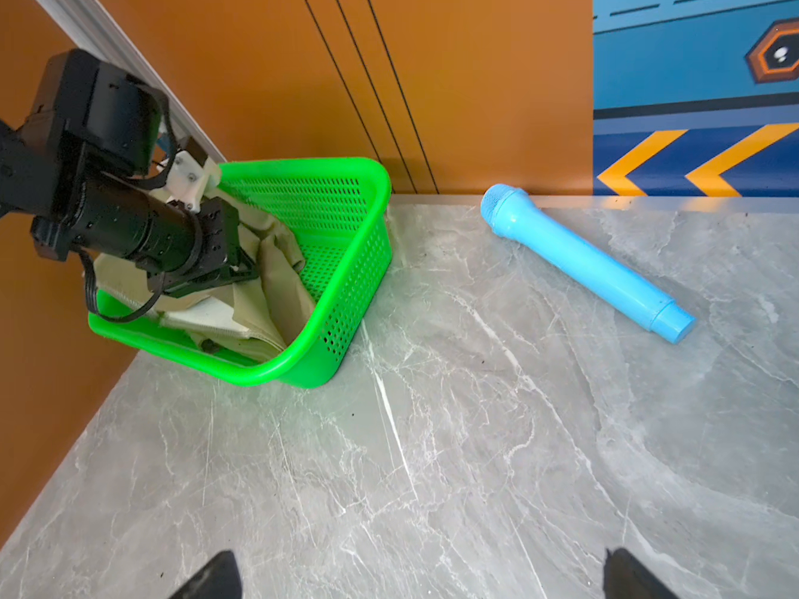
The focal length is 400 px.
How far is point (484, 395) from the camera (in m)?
0.369
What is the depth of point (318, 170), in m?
0.480
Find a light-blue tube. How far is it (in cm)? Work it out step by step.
Pixel: (512, 213)
Edges: (485, 194), (683, 337)
Apparent size = sqrt((683 - 485)^2 + (337 - 194)^2) = 244 px
True size ≈ 22.8 cm
Distance = focal length * true size / apparent size = 400 * 22.8 / 244 = 37.4 cm
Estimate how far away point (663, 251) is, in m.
0.376
